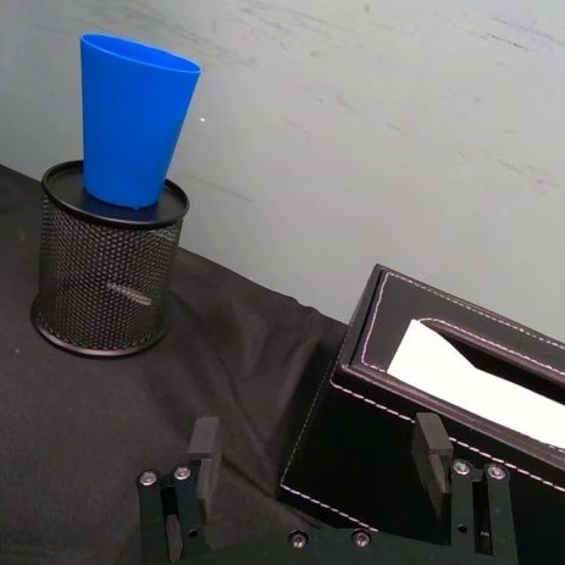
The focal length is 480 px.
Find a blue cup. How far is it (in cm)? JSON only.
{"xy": [138, 86], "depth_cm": 23.4}
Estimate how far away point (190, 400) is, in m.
0.29
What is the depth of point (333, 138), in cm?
66.1
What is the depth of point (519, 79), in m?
0.57
